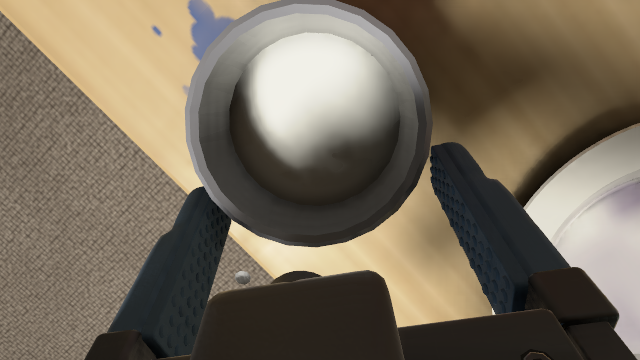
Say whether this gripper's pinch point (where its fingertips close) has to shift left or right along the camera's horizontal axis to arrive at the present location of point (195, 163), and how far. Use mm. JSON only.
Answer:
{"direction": "left", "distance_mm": 39}

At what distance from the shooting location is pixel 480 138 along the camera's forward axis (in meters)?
0.18

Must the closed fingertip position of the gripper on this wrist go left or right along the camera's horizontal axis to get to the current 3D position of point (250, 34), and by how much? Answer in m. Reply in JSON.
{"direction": "left", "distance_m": 0.022}

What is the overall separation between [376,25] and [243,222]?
0.07 meters

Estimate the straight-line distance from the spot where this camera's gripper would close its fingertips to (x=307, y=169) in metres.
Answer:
0.01

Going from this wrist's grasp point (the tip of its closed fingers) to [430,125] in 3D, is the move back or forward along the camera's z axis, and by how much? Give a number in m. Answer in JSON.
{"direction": "back", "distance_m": 0.030}

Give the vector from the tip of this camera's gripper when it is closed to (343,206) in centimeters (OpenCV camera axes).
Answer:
(0.7, 0.8, 0.2)

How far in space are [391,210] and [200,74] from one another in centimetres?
6.7

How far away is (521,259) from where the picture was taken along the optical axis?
2.88 inches

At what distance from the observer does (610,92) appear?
0.17 m

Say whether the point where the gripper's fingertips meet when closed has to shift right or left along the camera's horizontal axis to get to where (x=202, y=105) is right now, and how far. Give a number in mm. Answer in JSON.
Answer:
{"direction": "left", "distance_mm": 36}

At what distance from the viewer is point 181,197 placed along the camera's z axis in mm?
1089

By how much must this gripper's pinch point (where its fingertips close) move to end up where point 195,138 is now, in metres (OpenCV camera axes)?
(-0.038, -0.014, -0.025)

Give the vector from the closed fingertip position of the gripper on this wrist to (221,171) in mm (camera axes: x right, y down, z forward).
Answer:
(-34, -5, -14)

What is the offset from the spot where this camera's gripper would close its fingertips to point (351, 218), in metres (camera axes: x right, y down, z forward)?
(0.008, 0.011, -0.014)

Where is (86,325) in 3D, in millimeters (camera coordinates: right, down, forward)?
(-816, 508, 1221)

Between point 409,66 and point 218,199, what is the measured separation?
0.07 m

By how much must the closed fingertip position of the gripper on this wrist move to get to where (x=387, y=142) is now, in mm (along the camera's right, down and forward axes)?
(23, -16, 3)

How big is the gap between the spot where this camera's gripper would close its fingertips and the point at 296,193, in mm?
15

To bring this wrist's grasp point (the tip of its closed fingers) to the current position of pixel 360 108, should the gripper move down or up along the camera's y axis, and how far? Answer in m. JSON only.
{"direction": "up", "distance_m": 0.028}
